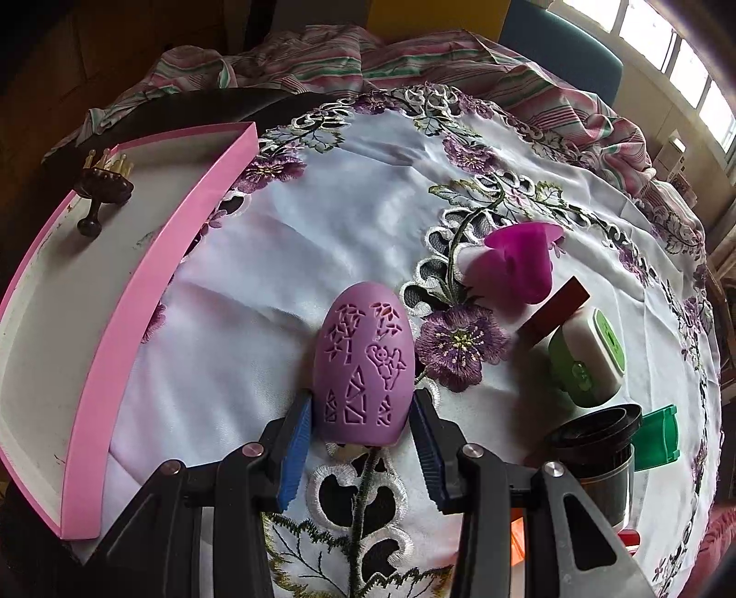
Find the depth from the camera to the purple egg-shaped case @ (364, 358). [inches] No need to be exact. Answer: 4 in
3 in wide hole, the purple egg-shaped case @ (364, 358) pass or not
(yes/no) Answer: Yes
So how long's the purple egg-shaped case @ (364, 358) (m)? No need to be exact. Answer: 0.07 m
